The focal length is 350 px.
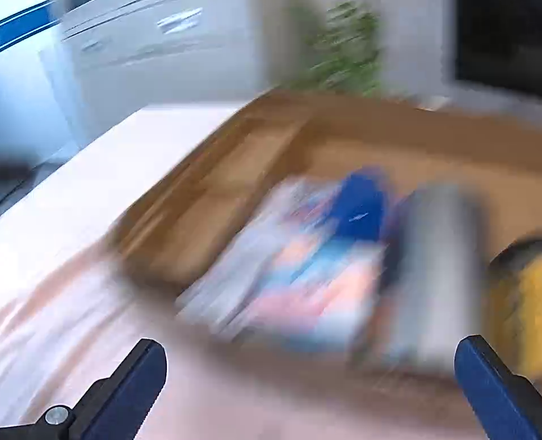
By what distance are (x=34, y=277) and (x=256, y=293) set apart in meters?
0.35

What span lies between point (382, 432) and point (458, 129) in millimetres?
405

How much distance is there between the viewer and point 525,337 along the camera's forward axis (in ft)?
0.55

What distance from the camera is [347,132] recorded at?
1.667ft

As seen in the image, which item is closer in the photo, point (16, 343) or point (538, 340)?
point (538, 340)

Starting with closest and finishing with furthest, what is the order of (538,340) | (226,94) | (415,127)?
1. (538,340)
2. (415,127)
3. (226,94)

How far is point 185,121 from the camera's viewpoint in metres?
0.67

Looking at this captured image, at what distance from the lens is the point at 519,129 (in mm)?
379

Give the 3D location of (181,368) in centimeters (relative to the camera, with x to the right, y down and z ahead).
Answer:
(-8.0, 12.7, 27.6)

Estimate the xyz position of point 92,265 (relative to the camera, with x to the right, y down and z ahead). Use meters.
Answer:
(-0.221, 0.054, 0.389)

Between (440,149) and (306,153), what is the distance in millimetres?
196

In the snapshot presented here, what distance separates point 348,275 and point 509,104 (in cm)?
103.0

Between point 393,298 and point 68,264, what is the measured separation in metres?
0.39

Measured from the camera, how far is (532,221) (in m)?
0.34

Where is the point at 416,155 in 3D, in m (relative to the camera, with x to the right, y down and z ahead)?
(0.208, -0.096, 0.468)

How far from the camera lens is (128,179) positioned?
1.736ft

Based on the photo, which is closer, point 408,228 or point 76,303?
point 408,228

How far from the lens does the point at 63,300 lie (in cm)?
35.2

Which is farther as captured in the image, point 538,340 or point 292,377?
point 292,377

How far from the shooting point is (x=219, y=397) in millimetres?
252

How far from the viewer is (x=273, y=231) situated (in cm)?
29.6

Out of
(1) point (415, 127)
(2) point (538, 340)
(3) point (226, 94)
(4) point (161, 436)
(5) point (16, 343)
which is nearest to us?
(2) point (538, 340)

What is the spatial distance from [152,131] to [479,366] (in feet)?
2.26
